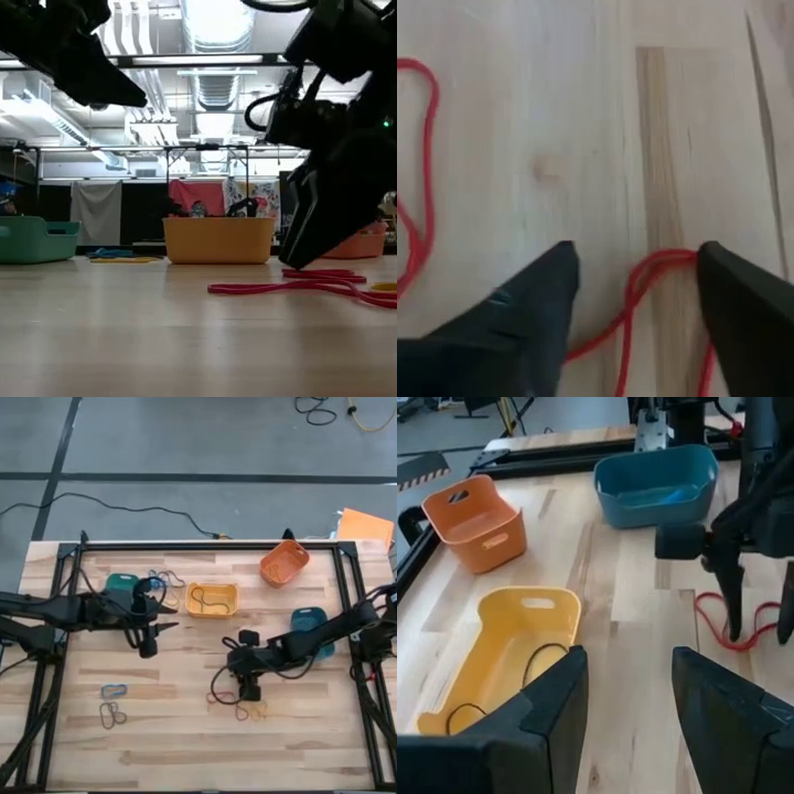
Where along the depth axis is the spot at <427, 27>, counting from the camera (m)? 0.137
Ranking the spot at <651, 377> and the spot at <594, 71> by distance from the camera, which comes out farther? spot at <594, 71>
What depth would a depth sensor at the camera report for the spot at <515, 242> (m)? 0.121
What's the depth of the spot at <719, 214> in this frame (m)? 0.126
